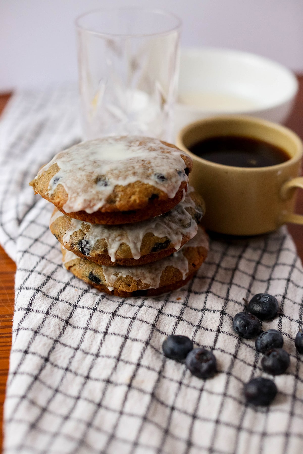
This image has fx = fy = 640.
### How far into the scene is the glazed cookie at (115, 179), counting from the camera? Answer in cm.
31.2 centimeters.

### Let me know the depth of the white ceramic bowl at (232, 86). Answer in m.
0.547 meters.

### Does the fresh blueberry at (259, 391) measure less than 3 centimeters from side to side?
Yep.

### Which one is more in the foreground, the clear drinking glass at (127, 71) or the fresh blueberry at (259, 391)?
The fresh blueberry.

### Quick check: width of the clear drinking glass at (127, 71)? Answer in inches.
3.5 inches.

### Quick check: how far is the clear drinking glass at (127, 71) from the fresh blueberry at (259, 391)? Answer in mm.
262 millimeters.

